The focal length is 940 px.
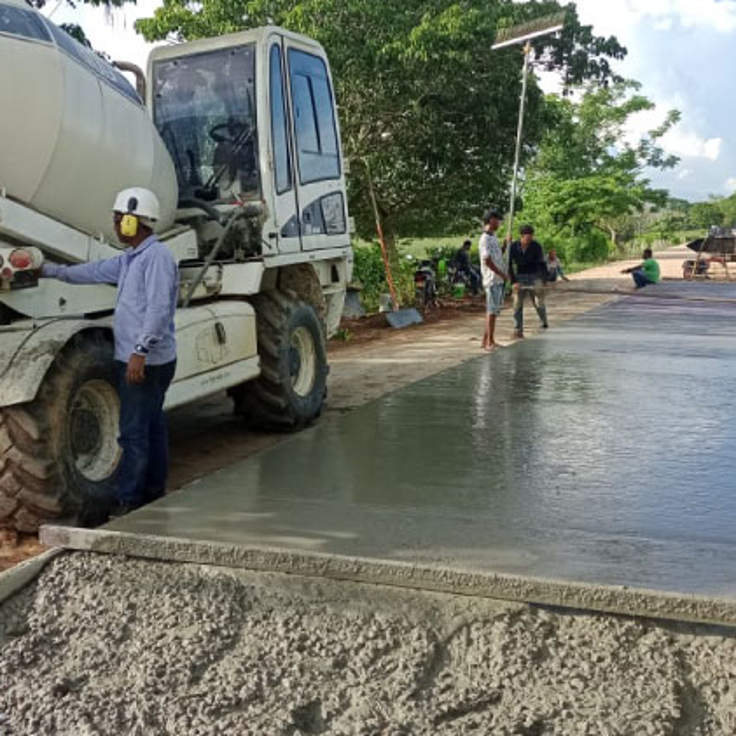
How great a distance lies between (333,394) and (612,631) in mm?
6174

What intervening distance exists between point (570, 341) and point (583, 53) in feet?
44.0

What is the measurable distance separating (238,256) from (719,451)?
12.1 feet

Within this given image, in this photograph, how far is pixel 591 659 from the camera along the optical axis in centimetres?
339

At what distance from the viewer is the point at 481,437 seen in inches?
261

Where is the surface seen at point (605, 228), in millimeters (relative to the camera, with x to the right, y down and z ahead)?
(11452, -6776, 46024)

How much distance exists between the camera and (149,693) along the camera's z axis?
3366 mm

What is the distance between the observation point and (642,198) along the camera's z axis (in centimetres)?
3784

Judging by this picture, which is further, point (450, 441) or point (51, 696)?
point (450, 441)

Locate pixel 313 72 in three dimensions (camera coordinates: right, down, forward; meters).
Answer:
(-0.47, -2.55, 8.03)

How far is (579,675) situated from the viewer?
3.34 metres

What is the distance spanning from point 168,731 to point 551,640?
139cm

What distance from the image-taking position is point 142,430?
17.1ft

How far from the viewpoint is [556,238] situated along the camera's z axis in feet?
119

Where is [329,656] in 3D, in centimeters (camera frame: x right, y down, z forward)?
(-14, 106, 350)

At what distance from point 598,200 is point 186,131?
27902 millimetres

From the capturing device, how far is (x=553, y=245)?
34.2 metres

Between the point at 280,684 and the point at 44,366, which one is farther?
the point at 44,366

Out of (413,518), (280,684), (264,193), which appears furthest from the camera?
(264,193)

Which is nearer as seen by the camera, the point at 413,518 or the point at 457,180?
the point at 413,518

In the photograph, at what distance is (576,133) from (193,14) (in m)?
24.1

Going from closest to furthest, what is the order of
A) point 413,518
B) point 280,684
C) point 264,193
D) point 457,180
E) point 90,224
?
point 280,684 → point 413,518 → point 90,224 → point 264,193 → point 457,180

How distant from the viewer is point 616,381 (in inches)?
354
